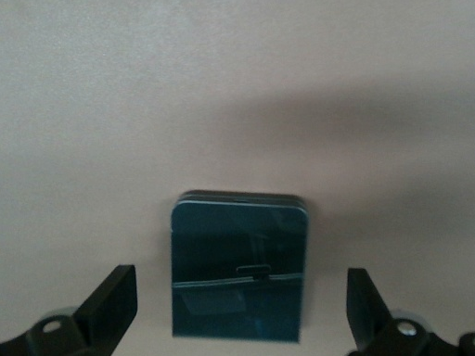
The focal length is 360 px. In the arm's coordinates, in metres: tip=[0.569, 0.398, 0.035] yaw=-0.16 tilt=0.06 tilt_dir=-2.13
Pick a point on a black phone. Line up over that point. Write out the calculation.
Black phone: at (238, 279)
Where the gripper would land: (248, 254)
Error right in the image ≈ -0.005 m
Error up in the image ≈ -0.014 m
Image right, in the arm's axes = (cos(yaw), sin(yaw)) = (cos(-0.16), sin(-0.16)) = (0.987, -0.159)
Image up, in the arm's axes = (-sin(yaw), cos(yaw)) = (0.159, 0.987)
Move = error right * image right + error up * image up = -0.005 * (0.987, -0.159) + (-0.014) * (0.159, 0.987) = (-0.007, -0.013) m
Goal = tip + move = (0.569, 0.398) + (-0.007, -0.013) = (0.562, 0.385) m
Distance to move = sqrt((-0.007)^2 + (-0.013)^2) = 0.015 m
Lined up before the move (within 0.02 m)? 0.015 < 0.02, so yes
